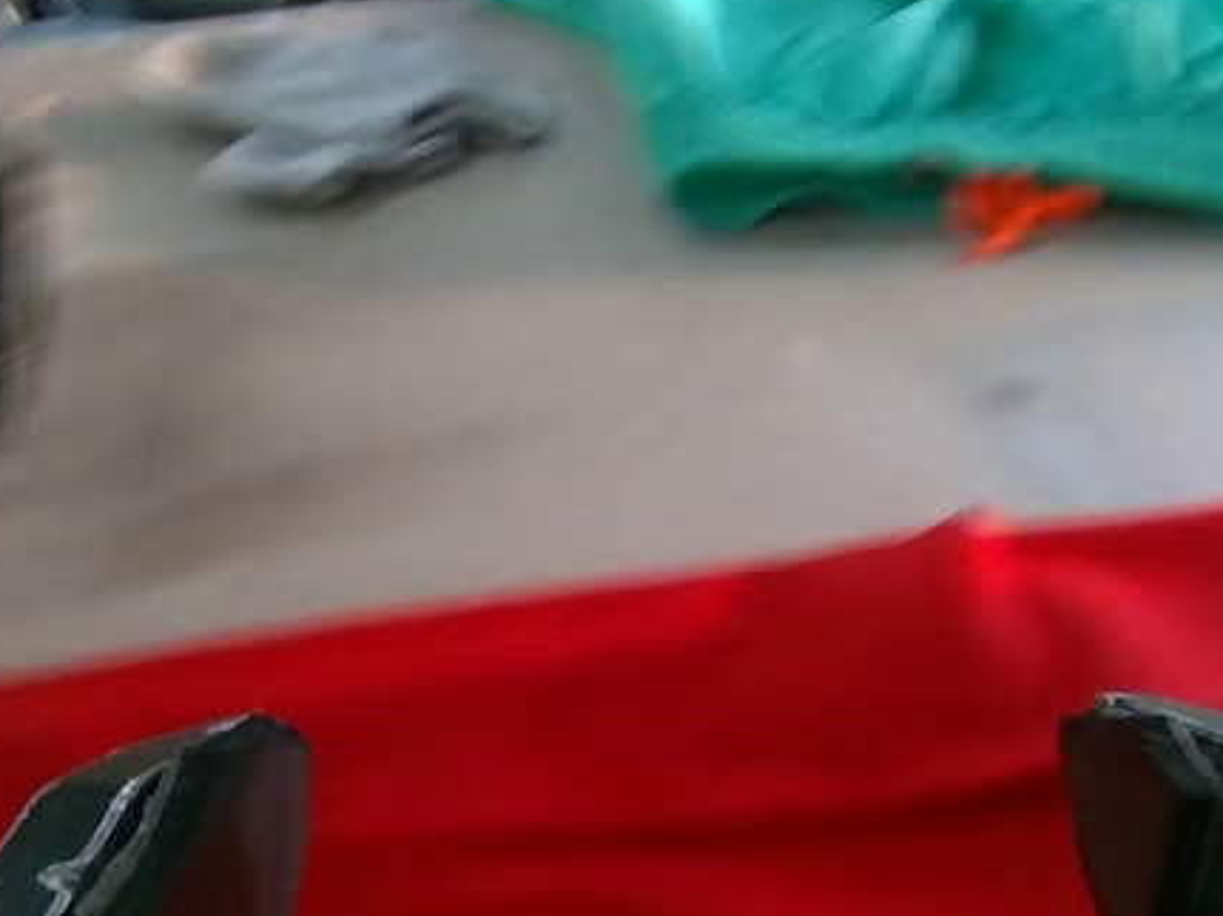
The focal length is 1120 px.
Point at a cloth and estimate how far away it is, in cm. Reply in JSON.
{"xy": [331, 118], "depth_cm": 40.1}
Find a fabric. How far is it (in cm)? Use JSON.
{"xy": [1215, 75], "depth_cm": 35.0}
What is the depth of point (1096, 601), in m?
0.217
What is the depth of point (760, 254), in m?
0.353
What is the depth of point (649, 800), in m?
0.191
